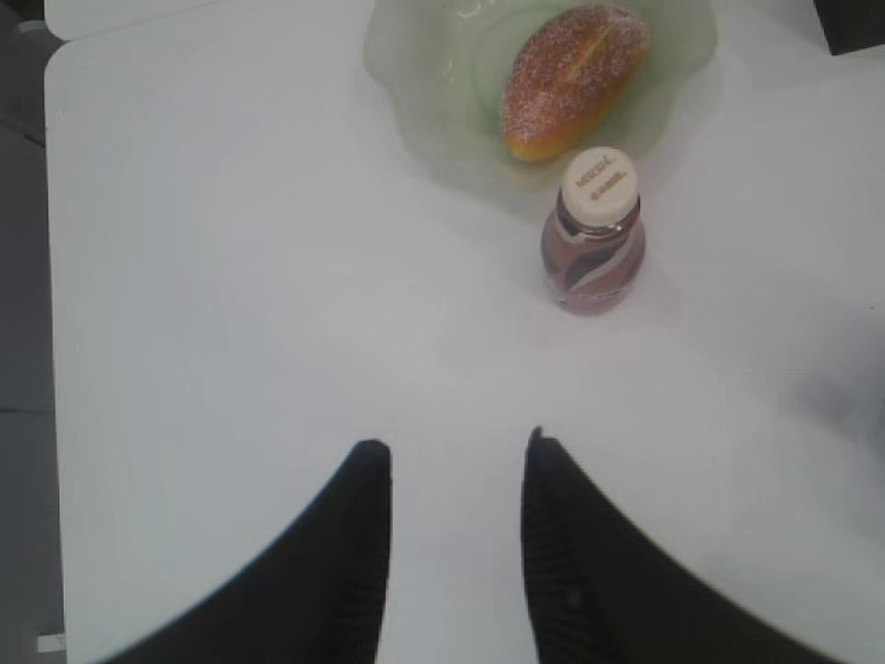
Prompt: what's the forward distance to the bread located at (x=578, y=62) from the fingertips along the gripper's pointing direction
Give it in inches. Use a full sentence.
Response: Moving straight along its axis, the tool tip reaches the level of the bread located at (x=578, y=62) after 13.1 inches.

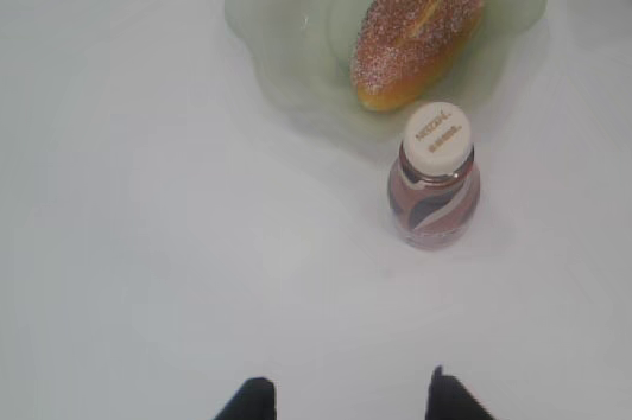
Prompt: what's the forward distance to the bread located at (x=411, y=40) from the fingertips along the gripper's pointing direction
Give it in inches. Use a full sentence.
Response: Moving straight along its axis, the tool tip reaches the level of the bread located at (x=411, y=40) after 12.2 inches.

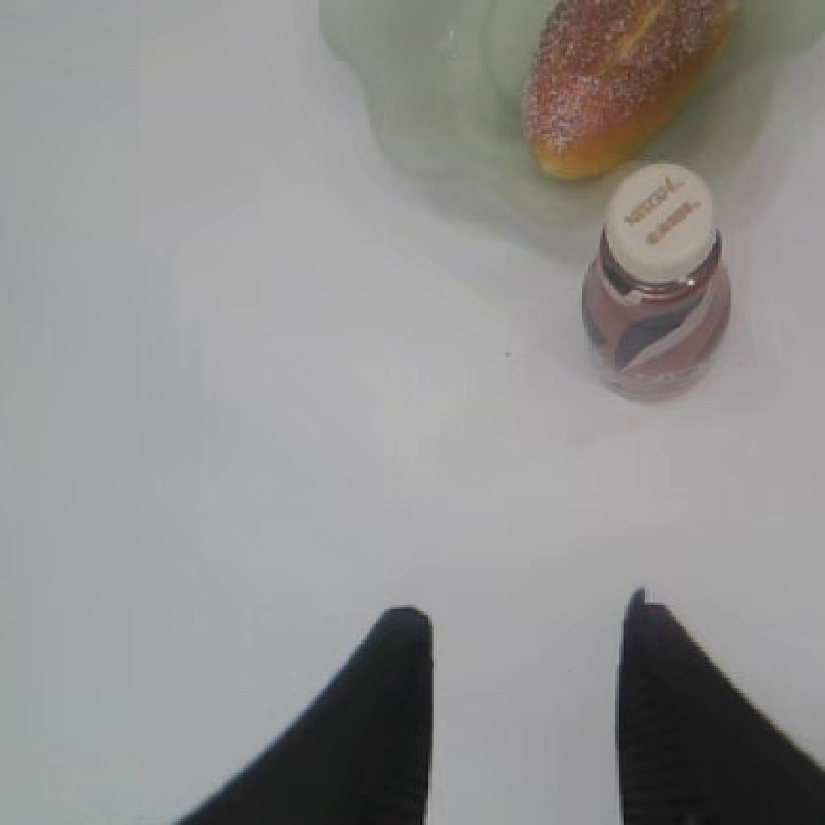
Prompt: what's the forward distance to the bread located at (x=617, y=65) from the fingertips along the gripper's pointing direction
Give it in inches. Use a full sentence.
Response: Moving straight along its axis, the tool tip reaches the level of the bread located at (x=617, y=65) after 12.2 inches.

